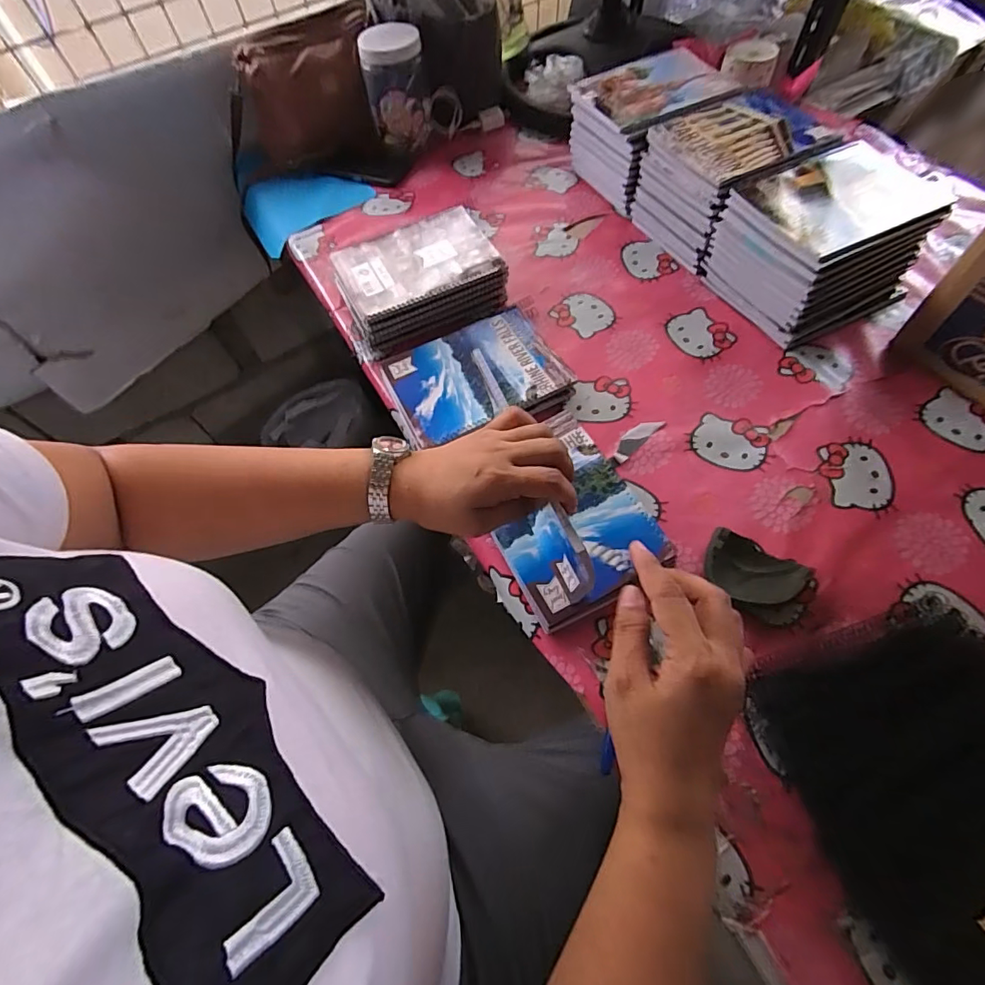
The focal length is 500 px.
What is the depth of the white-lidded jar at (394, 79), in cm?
82.7
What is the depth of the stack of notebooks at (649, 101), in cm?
76.9
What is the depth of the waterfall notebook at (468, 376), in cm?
61.1
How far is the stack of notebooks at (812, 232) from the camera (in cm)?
62.3
